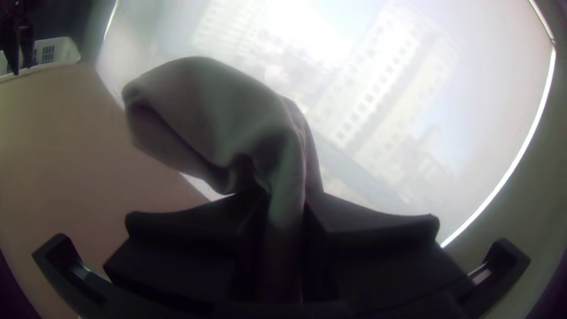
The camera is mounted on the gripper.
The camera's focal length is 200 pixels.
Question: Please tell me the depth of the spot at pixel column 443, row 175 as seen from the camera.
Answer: 0.457 metres or so.

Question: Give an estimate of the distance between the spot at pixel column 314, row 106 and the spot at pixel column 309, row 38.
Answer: About 0.184 metres apart.

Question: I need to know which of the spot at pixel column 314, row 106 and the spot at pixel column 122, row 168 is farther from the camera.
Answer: The spot at pixel column 314, row 106 is deeper.

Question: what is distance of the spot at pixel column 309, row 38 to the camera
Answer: Roughly 0.489 metres.

